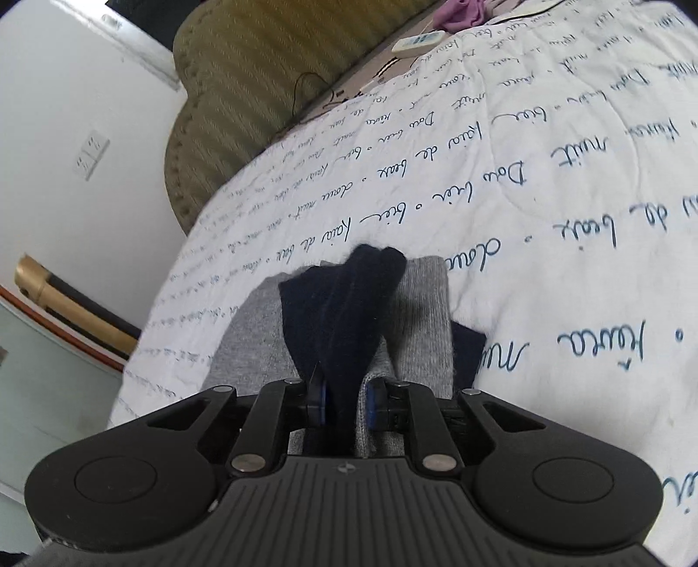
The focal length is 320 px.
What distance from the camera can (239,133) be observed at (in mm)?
914

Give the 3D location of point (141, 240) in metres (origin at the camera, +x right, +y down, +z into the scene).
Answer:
(-0.740, -0.191, 0.993)

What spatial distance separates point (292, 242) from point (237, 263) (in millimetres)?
139

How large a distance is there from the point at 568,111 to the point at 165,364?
2.011 feet

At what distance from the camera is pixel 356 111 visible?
18.07 inches

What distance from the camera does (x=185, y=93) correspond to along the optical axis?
0.824m

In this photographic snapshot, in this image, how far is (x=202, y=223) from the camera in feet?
2.529

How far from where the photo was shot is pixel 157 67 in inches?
29.20

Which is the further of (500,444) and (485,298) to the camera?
(485,298)

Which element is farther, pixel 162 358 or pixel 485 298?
pixel 162 358

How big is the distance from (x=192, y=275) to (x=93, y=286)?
0.780 metres

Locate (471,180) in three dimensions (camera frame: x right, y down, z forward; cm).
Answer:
(9.3, -8.3, 21.8)

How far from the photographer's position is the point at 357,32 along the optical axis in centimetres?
84.9

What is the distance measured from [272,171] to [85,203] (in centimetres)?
83.4

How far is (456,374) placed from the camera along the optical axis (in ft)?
0.436

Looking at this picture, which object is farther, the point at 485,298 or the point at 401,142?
the point at 401,142

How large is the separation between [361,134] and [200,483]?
42.6 centimetres

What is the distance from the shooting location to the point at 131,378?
589 mm

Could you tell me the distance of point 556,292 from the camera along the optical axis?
0.440ft

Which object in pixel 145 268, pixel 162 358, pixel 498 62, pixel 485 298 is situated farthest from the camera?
pixel 145 268

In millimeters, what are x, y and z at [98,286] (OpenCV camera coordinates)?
(-968, -24, 997)

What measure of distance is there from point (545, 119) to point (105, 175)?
1215 millimetres

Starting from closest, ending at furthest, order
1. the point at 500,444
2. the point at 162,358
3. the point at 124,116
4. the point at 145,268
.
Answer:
the point at 500,444 → the point at 162,358 → the point at 124,116 → the point at 145,268
